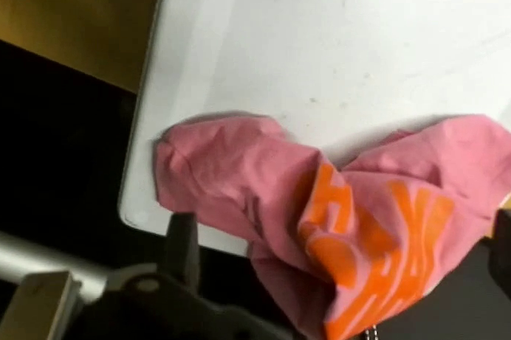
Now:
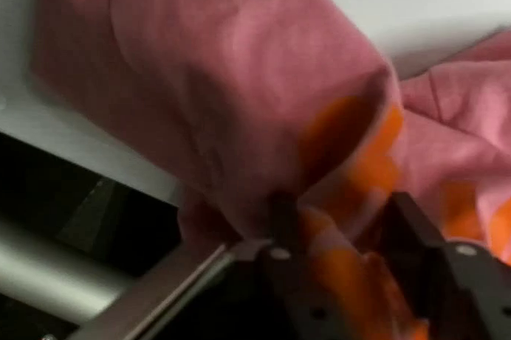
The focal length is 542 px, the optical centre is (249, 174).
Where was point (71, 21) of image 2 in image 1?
[185, 179]
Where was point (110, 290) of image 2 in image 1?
hidden
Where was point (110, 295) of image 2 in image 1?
hidden
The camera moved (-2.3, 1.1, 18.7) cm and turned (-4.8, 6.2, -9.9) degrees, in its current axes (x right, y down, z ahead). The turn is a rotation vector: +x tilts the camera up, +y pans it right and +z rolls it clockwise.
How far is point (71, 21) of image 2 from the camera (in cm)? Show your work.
In image 1: (185, 179)
Lens distortion: small
With the camera's turn undone = (185, 179) rotated by (4.8, -6.2, 9.9) degrees = (129, 117)
Shift in y = 117 - 21 = 96 px
Pixels from centre = 117 - 174 = -57 px
Depth = (focal length * move down - pixels from centre * move ahead) / shift = (542 * 1.1 - (-57) * 18.7) / 96 = (596.2 - (-1065.9)) / 96 = 1662.1 / 96 = 17.3 cm
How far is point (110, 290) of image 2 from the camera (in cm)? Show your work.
In image 1: hidden, so can't triangulate
Depth by eye: about 30.2 cm
